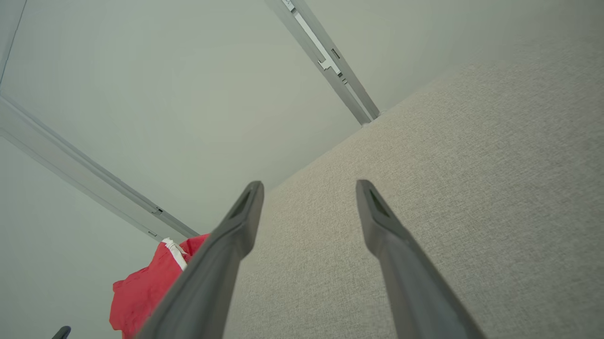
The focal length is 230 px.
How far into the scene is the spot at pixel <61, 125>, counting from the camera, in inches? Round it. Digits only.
35
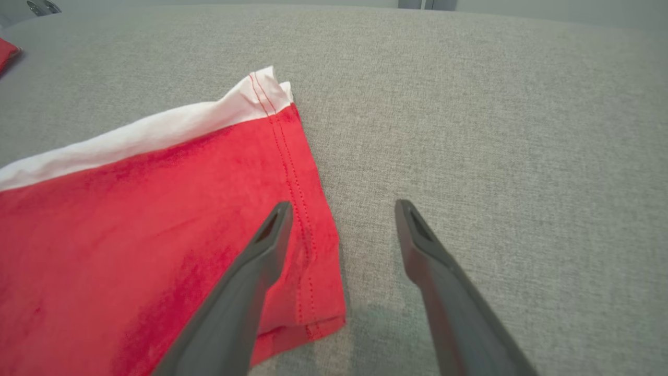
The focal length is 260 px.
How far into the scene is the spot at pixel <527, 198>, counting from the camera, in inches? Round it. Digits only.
5
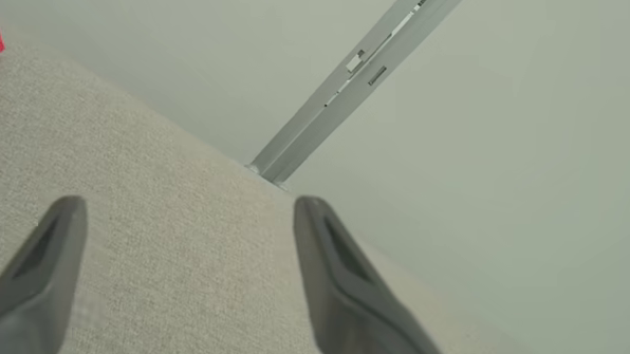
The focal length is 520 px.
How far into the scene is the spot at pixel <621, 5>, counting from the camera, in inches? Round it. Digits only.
35
